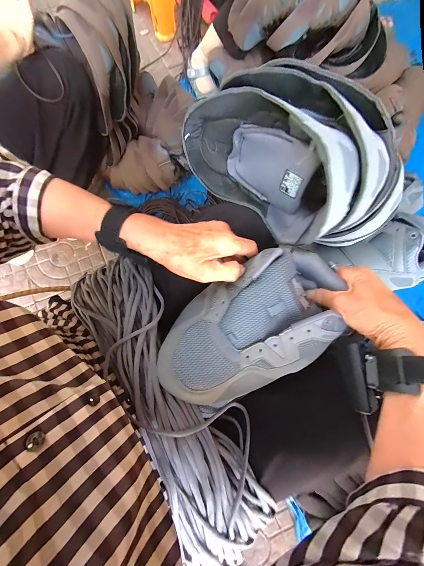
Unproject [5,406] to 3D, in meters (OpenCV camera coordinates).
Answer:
(-0.142, 0.084, 0.155)

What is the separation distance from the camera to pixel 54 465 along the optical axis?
15.7 centimetres

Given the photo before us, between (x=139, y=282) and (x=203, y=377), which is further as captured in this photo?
(x=139, y=282)

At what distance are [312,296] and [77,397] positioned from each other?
271mm

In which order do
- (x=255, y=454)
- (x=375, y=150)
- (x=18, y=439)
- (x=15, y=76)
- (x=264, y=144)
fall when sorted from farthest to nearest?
(x=15, y=76) → (x=264, y=144) → (x=255, y=454) → (x=375, y=150) → (x=18, y=439)

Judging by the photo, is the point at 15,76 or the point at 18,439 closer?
the point at 18,439

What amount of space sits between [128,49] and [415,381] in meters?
0.76

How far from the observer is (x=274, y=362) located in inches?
10.16

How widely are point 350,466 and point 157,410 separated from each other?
220mm

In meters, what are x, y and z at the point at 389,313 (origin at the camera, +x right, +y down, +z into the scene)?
(0.165, 0.029, 0.211)

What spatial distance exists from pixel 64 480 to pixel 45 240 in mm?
247

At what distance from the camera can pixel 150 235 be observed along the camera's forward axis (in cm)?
23.7

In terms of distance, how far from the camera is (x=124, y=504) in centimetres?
15.6

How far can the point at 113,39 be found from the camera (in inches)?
19.13

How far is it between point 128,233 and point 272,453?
301 millimetres

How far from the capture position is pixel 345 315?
241 mm

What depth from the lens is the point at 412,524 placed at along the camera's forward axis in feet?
0.46

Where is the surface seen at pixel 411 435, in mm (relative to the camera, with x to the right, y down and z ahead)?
(151, 116, 171)

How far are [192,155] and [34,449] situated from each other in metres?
0.38

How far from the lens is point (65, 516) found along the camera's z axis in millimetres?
143

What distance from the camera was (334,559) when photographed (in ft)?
0.48

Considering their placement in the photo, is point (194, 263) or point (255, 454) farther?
point (255, 454)

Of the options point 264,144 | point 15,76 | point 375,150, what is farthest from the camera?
point 15,76
